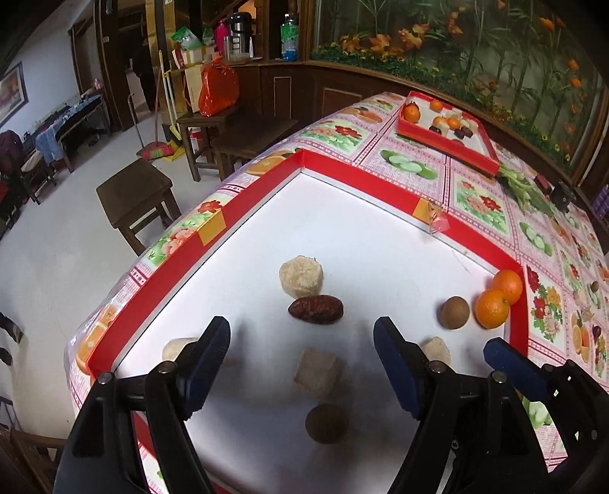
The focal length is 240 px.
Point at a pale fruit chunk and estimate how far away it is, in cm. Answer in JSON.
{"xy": [301, 275], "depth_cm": 13.5}
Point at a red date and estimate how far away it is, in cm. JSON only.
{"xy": [320, 309], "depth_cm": 12.6}
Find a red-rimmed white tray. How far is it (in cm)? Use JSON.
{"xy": [487, 160], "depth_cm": 25.9}
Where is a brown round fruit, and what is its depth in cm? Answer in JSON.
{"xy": [455, 309], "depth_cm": 12.2}
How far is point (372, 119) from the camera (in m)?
0.335
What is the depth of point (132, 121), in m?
2.105
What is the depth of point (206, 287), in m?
0.145
